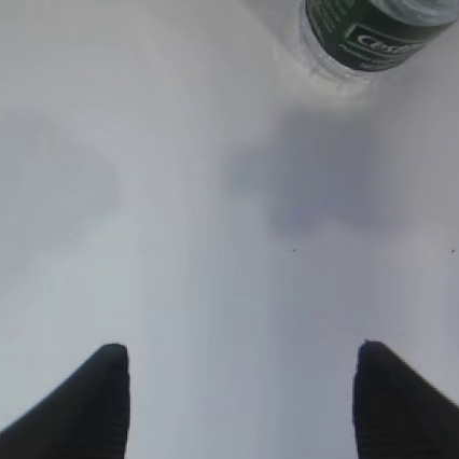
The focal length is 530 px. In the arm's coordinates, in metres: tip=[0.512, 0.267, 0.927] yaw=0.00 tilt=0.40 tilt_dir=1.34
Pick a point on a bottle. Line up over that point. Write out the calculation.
Bottle: pixel (358, 38)
Spot straight below the gripper: (209, 310)
Gap right in the image ≈ 0.055 m
Gap up in the image ≈ 0.116 m
Image right, in the arm's axes = (cos(yaw), sin(yaw)) = (cos(0.00), sin(0.00)) = (1.000, 0.000)
Image up, in the arm's axes = (-sin(yaw), cos(yaw)) = (0.000, 1.000)
Move = gap right * image right + gap up * image up = 0.055 * (1.000, 0.000) + 0.116 * (0.000, 1.000) = (0.055, 0.116) m
Goal = tip + move = (0.512, 0.267) + (0.055, 0.116) = (0.567, 0.383) m
Length of the move = sqrt(0.055^2 + 0.116^2) = 0.128 m
Lined up already (within 0.02 m)? 0.128 >= 0.02, so no
